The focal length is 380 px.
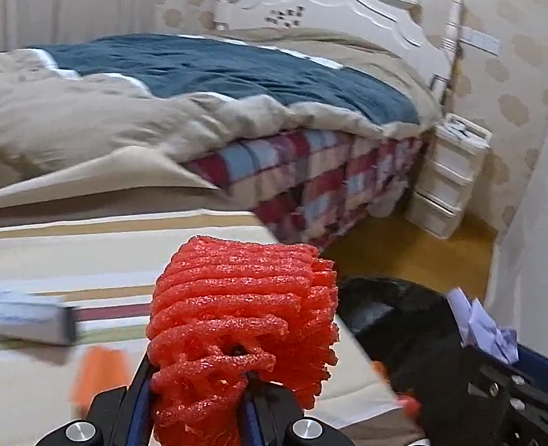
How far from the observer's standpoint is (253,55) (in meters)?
1.43

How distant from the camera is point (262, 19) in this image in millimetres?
2256

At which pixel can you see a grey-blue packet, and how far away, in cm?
[23, 322], 19.1 cm

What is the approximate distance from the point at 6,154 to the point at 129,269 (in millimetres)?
342

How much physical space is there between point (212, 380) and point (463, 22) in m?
2.22

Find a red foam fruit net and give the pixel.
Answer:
(244, 329)

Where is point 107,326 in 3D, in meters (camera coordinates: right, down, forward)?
(-0.109, 0.068, 0.229)

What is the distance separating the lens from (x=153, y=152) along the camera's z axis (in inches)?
14.80

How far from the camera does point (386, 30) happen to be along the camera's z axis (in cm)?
188.7

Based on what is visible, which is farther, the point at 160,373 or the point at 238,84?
the point at 238,84

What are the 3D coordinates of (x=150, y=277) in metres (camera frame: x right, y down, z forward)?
(-0.094, 0.041, 0.279)

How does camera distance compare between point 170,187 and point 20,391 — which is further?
point 170,187

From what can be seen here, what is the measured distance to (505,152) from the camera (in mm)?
1812

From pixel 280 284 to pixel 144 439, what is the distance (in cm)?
5.9

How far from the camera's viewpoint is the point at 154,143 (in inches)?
17.82

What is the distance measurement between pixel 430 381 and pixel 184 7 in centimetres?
271.9

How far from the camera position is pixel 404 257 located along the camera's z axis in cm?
161.3

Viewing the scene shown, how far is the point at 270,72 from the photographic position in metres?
1.14

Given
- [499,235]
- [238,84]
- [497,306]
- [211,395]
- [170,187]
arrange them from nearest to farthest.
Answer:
[211,395], [170,187], [238,84], [497,306], [499,235]
